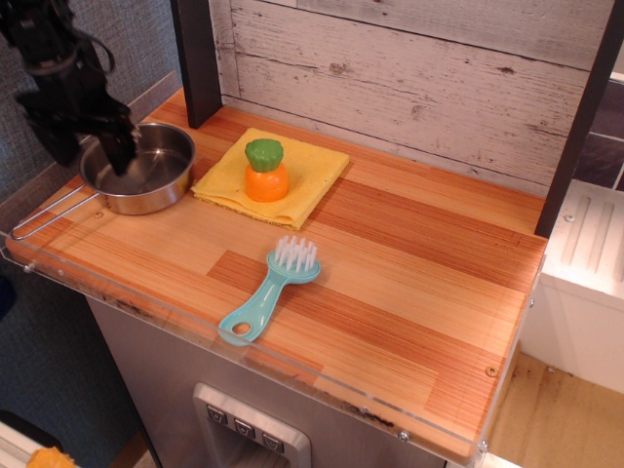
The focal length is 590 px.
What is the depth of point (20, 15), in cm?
41.1
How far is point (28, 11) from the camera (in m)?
0.41
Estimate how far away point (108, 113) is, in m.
0.46
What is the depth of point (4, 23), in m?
0.42
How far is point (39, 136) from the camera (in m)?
0.49
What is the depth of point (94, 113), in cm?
46.4
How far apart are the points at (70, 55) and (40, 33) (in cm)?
2.7
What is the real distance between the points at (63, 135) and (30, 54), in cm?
9.9
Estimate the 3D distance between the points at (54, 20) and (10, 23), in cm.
2.9
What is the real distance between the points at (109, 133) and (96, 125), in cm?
2.1
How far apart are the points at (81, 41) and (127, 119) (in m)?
0.07
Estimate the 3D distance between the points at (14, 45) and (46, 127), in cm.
7.8
